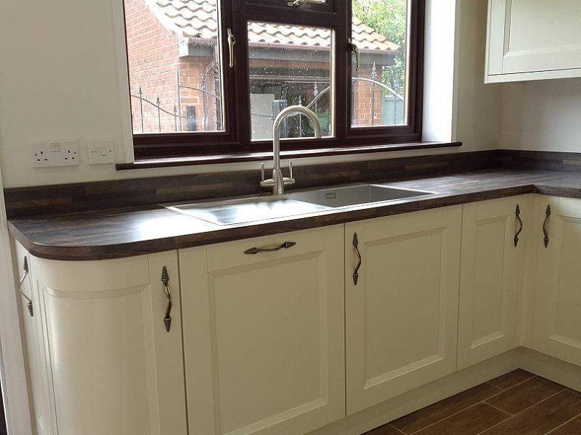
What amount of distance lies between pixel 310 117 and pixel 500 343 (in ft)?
4.31

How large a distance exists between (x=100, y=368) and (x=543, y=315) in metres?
1.89

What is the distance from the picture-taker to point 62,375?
1.56 metres

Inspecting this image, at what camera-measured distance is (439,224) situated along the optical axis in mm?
2176

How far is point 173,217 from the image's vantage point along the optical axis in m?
1.84

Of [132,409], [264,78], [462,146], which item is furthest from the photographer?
[462,146]

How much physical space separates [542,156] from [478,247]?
100cm

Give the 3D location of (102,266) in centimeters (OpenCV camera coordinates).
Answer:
(-49, 13, 147)

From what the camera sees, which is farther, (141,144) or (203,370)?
(141,144)

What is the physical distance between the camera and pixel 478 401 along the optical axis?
239 cm

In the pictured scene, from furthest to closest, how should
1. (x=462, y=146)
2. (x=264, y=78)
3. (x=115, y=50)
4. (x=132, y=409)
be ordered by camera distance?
(x=462, y=146)
(x=264, y=78)
(x=115, y=50)
(x=132, y=409)

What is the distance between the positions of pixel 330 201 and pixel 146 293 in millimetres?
1138

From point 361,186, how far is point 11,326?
1506 millimetres

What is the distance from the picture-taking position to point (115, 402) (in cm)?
155

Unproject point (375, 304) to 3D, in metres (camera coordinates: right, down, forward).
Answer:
(0.30, 0.31, 2.04)

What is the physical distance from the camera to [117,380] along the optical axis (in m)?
1.54

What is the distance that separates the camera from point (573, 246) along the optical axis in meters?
2.35

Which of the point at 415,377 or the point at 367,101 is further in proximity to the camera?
the point at 367,101

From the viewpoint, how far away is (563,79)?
289cm

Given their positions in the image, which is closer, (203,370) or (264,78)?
(203,370)

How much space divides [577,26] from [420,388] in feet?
5.48

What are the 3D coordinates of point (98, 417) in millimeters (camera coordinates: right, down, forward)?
(-526, 550, 1554)

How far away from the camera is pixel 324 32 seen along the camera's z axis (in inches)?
107
